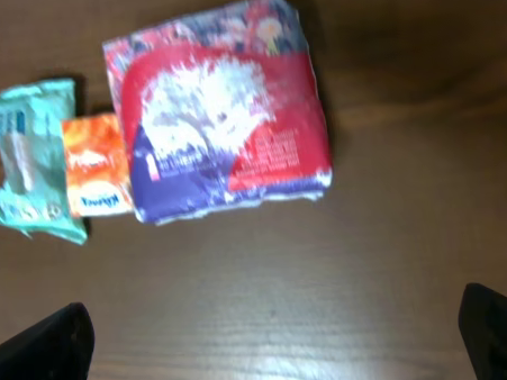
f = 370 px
Question: How far above or below the gripper's pointing line does the purple package sit in the in-hand camera (centimeters)? No need to be exact. Digits only. Use signs: + is up.
Answer: 4

Question: Is the purple package on the gripper's right or left side?
Answer: left

Question: Relative to where the hand is now, is the teal packet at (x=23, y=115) left or right?
Answer: left

